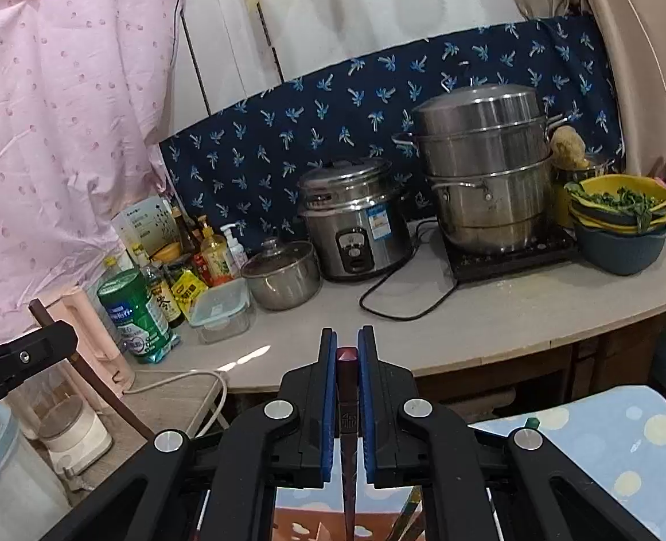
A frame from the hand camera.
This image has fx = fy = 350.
* **front-most of the spot at (100,467), the spot at (501,279):** spot at (100,467)
* **the spot at (336,488) depth (cm):** 40.4
* **the spot at (580,2) compared to the spot at (159,190), nearer:** spot at (580,2)
